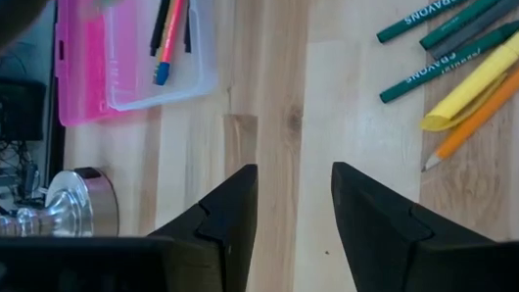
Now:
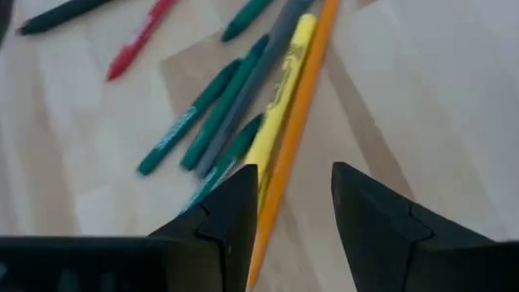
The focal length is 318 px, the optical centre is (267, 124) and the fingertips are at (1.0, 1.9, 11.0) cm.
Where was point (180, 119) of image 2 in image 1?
[437, 2]
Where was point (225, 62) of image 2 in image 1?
out of view
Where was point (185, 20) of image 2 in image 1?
out of view
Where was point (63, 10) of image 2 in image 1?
out of view
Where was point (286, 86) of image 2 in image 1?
out of view
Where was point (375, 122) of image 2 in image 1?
out of view
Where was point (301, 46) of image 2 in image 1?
out of view
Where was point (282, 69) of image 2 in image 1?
out of view
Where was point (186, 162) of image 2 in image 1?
[424, 42]
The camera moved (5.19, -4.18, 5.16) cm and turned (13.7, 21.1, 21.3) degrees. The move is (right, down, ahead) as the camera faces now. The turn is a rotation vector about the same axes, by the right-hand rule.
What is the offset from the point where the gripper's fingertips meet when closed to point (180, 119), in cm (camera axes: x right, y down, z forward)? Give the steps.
Match in image 1: (437, 2)
Lens distortion: small
Corrected for the turn = (437, 2) rotated by (-13.7, -21.1, -21.3) degrees = (269, 65)
Shift in x = 269 - 180 = 89 px
Pixels from centre = 269 - 267 = 2 px
Depth = (focal length × move right - pixels from centre × move ahead) / shift = (318 × 5.19 - 2 × 5.16) / 89 = (1650.42 - 10.32) / 89 = 1640.1 / 89 = 18.4 cm
Right of the camera = (x - centre x) × depth / focal length = (180 - 267) × 18.4 / 318 = -5.0 cm
Down from the camera = (y - centre y) × depth / focal length = (119 - 124) × 18.4 / 318 = -0.3 cm
Offset = (right, down, depth) - fingertips = (-5.0, -0.3, 18.4) - (1.0, 1.9, 11.0) = (-6.0, -2.2, 7.4) cm
Between the fingers? no
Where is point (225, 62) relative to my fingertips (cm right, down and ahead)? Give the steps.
Match in image 1: out of view, so can't triangulate
Depth by eye ≈ 18.3 cm
Right of the camera = (x - centre x) × depth / focal length = (225 - 267) × 18.3 / 318 = -2.4 cm
Down from the camera = (y - centre y) × depth / focal length = (62 - 124) × 18.3 / 318 = -3.6 cm
Offset = (right, down, depth) - fingertips = (-2.4, -3.6, 18.3) - (1.0, 1.9, 11.0) = (-3.4, -5.5, 7.3) cm
Between the fingers? no
